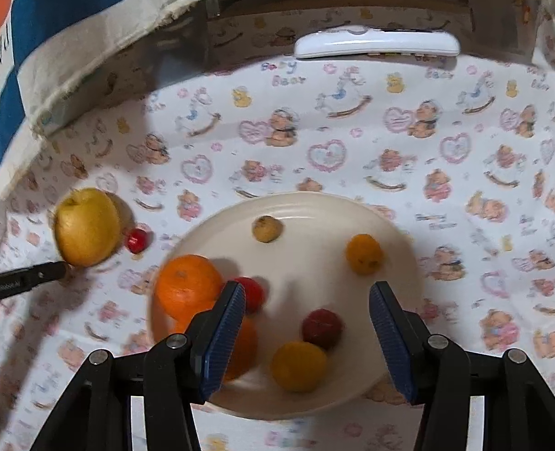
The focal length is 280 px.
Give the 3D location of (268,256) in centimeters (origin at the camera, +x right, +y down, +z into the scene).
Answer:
(-0.8, 2.6, 23.3)

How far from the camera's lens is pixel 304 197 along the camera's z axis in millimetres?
254

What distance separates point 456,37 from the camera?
0.229 meters

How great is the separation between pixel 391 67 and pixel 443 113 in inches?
2.65

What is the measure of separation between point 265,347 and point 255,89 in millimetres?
199

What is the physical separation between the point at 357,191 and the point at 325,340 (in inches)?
6.37

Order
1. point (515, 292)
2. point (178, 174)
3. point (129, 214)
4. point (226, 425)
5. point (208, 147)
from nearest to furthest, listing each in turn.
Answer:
1. point (226, 425)
2. point (515, 292)
3. point (208, 147)
4. point (178, 174)
5. point (129, 214)

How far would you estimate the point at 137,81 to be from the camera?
311 mm

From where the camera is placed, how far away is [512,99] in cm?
18.4

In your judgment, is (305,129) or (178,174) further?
(178,174)

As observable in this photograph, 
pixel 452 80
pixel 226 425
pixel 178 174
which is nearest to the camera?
pixel 226 425

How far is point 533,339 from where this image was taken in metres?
0.125

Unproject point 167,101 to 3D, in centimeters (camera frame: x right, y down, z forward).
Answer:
(-10.6, -11.3, 23.0)

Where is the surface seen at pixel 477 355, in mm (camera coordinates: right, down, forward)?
(60, 41, 63)

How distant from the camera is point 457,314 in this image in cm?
15.7

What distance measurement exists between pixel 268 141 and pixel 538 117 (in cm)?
29.6

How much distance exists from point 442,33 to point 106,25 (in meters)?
0.279

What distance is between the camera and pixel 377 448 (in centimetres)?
10.8

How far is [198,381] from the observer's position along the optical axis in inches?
2.65

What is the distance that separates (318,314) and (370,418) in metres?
0.071

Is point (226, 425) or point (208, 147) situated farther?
point (208, 147)

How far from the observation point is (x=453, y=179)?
24.2cm

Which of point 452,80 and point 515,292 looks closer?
point 515,292
